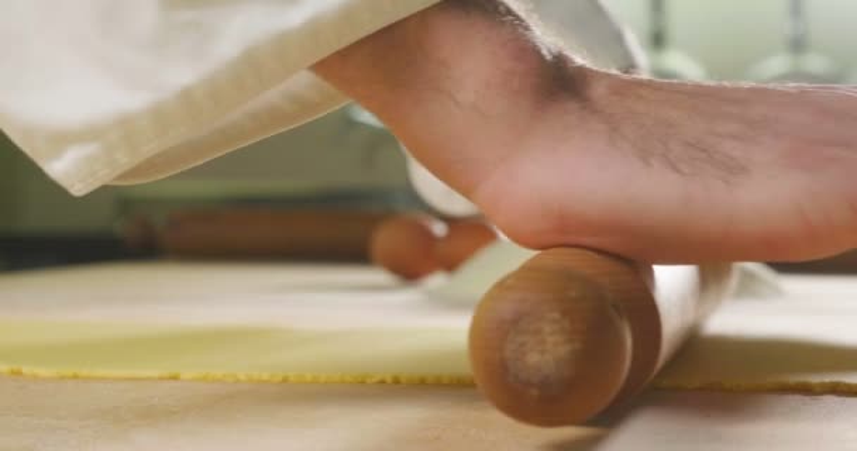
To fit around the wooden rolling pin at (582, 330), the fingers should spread 5.1 centimetres.
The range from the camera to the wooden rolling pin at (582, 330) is 52.9 centimetres.
